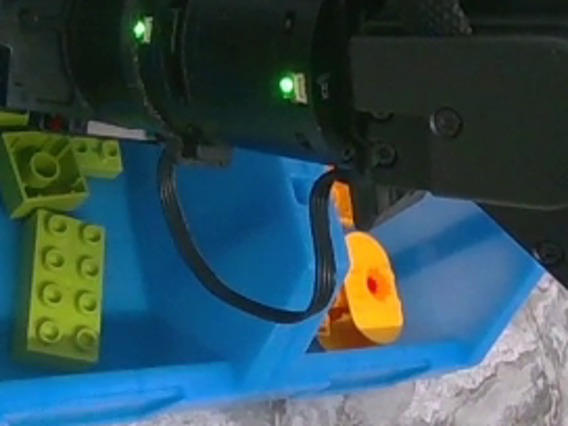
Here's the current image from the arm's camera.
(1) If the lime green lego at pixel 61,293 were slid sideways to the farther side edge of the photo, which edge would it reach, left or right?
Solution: right
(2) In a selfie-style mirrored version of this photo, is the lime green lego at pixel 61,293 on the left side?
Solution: no
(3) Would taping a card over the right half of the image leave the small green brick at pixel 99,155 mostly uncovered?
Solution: yes
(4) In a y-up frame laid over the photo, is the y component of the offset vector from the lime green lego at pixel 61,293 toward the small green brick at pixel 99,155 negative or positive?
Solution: positive
